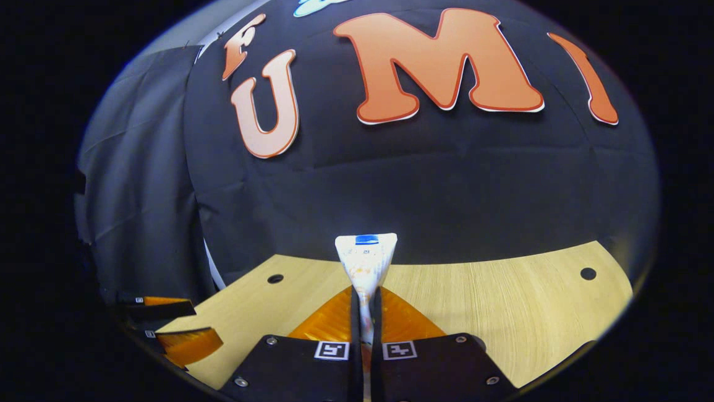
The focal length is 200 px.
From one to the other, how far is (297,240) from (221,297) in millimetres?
356

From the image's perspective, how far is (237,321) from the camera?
1.140 ft

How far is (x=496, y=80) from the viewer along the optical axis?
0.744 feet

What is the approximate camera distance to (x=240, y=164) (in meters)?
0.618

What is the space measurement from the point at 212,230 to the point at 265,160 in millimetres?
502

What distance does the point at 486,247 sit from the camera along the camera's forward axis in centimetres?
39.2

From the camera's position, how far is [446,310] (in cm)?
30.9

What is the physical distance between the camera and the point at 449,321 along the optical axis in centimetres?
27.7

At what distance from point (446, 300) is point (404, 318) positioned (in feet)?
1.087

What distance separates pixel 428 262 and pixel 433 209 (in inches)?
7.07

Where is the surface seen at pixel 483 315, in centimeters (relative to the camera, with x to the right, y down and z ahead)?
(23.8, 24.4, 25.9)

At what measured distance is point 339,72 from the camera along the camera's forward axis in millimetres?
348

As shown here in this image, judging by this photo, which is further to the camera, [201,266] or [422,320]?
[201,266]

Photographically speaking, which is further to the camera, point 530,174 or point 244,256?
point 244,256

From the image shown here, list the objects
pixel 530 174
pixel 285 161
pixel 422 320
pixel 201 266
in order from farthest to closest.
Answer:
1. pixel 201 266
2. pixel 285 161
3. pixel 530 174
4. pixel 422 320

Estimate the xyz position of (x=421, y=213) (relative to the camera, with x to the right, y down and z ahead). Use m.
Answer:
(0.142, 0.030, 0.425)

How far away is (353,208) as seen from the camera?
49.1 centimetres

